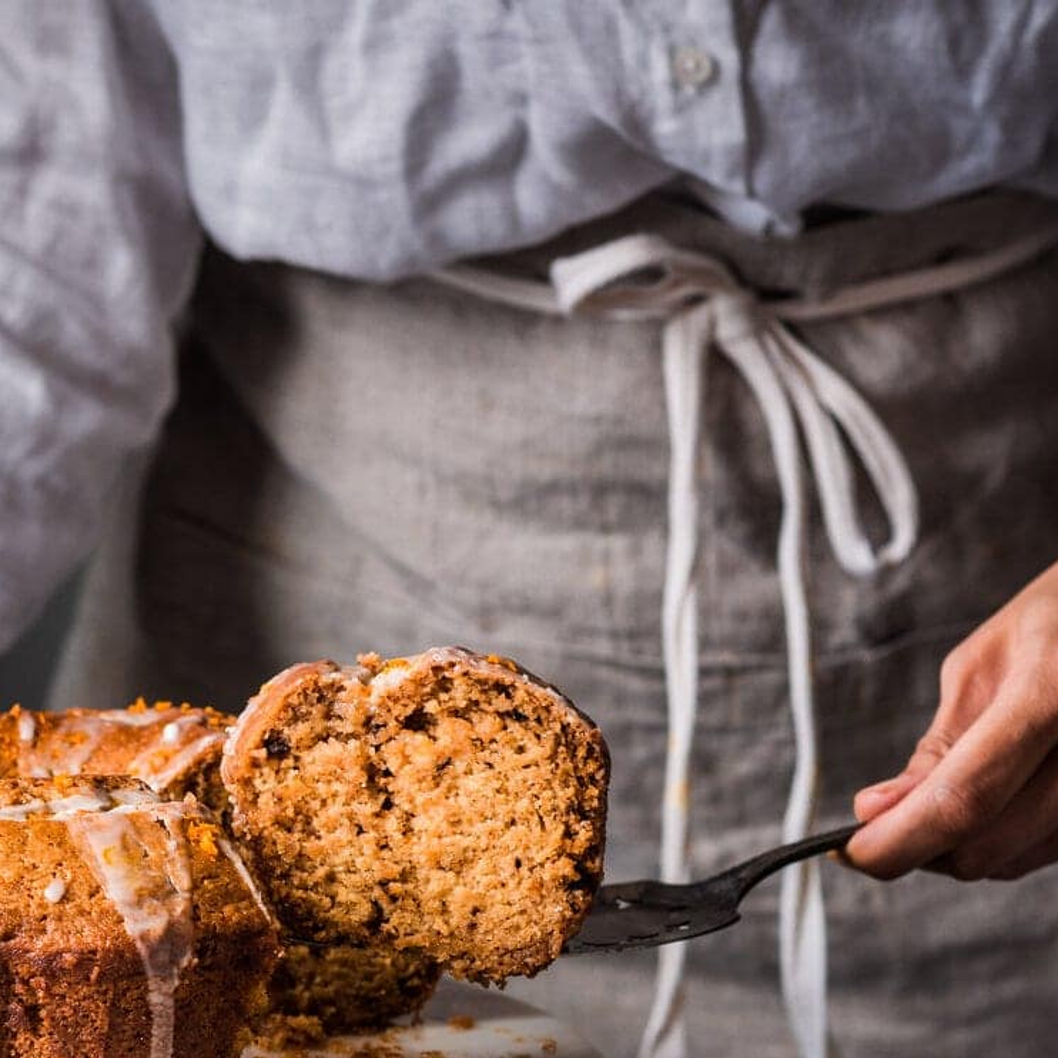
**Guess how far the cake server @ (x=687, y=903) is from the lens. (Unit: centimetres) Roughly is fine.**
102 cm

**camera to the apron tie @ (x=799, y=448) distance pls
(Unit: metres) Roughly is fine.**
1.28 m

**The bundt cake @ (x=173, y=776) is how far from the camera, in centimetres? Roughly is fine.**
100 cm

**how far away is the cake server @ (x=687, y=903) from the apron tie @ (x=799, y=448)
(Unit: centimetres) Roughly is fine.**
32 cm

